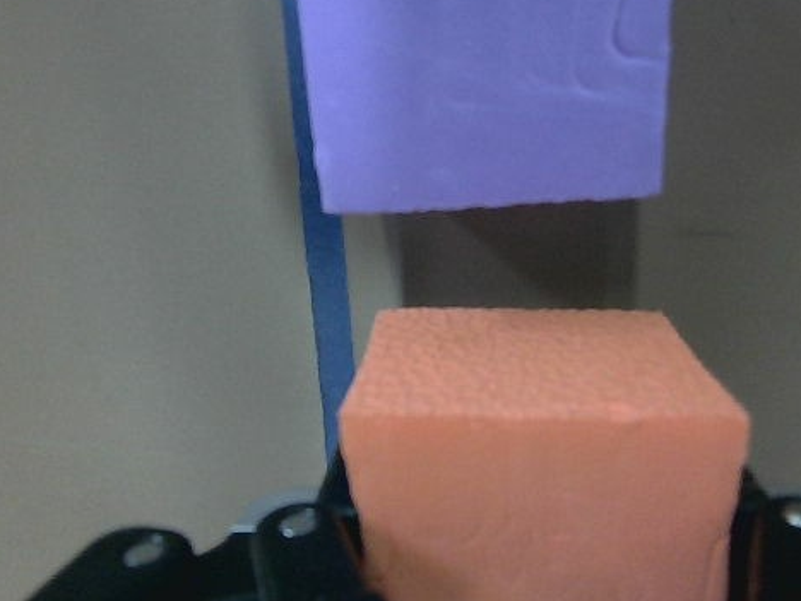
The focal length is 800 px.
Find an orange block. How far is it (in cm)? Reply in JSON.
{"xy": [546, 461], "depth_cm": 11.8}
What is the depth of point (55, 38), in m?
0.190
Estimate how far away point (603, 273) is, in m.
0.203
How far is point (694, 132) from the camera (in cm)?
19.2
